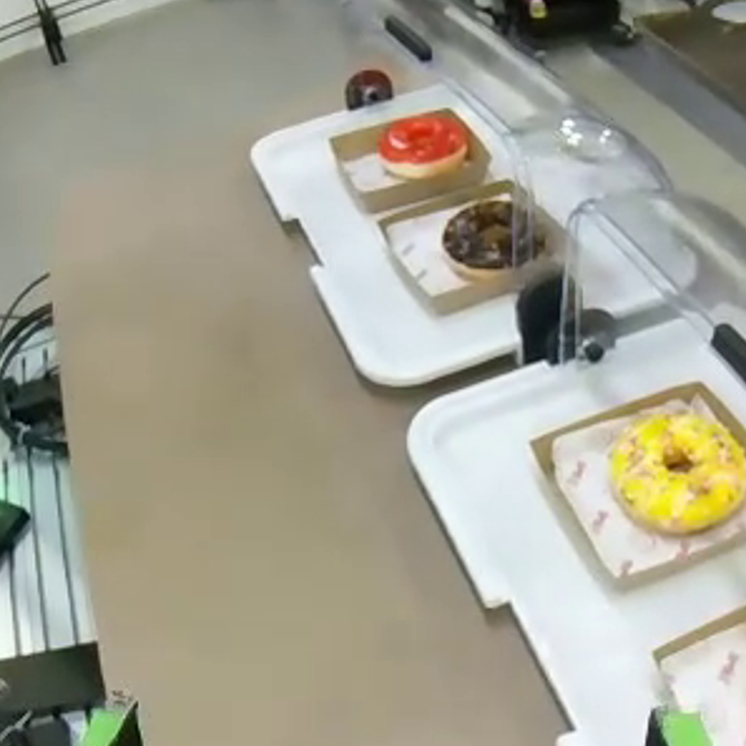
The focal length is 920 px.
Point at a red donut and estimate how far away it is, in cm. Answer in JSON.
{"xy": [420, 146], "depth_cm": 90.1}
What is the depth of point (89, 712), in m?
0.746
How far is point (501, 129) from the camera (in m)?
0.620
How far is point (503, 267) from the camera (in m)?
0.769
